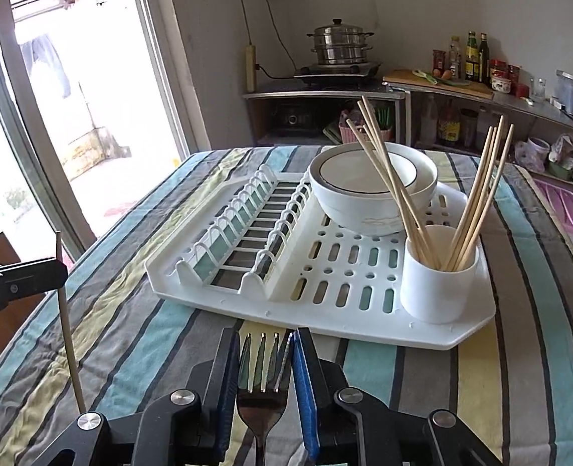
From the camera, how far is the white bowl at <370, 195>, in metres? 0.304
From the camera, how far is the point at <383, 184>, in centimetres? 38.1
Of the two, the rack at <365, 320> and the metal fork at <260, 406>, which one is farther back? rack
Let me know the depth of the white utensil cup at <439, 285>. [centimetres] 22.0
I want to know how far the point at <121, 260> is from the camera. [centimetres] 40.3
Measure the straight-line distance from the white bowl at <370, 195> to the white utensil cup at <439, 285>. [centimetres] 12.0
